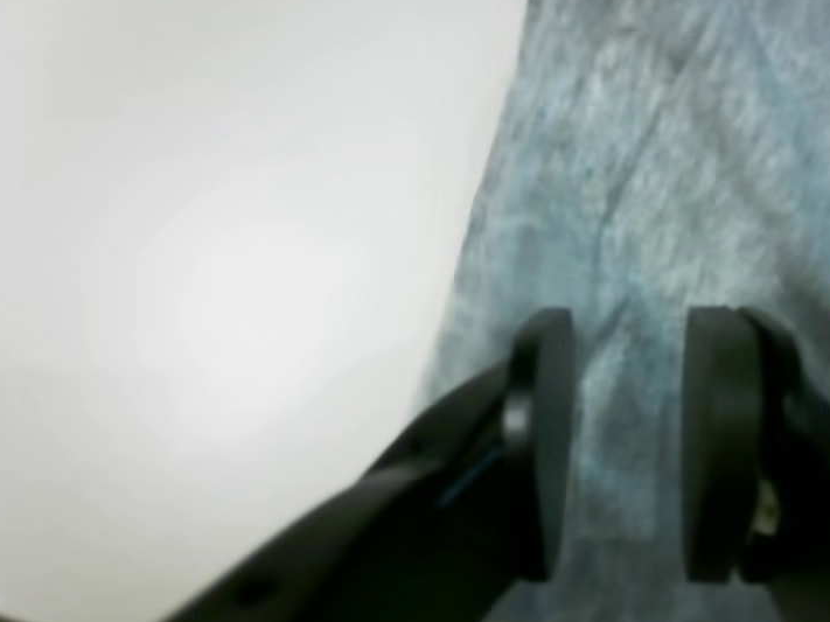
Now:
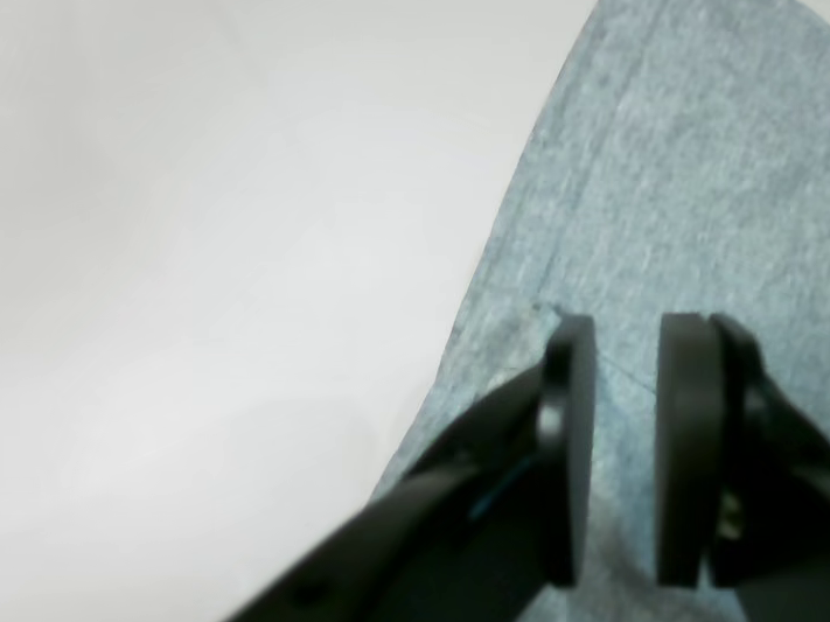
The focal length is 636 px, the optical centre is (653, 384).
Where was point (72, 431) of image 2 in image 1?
[42, 112]
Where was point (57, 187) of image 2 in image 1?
out of view
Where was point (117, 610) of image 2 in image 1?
[150, 354]
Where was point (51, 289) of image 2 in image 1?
out of view
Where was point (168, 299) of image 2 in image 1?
out of view
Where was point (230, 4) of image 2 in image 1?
out of view
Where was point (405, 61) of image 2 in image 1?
out of view
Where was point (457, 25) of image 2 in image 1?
out of view
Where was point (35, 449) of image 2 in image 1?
[0, 139]
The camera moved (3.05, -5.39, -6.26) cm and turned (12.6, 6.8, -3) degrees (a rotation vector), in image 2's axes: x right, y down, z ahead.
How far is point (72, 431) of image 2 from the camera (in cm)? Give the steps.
Same point in image 1: (42, 112)
Lens distortion: too large to triangulate
Depth by eye ≈ 19.8 cm
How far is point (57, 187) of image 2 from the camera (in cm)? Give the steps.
Same point in image 1: out of view, so can't triangulate
Depth by eye ≈ 20.3 cm
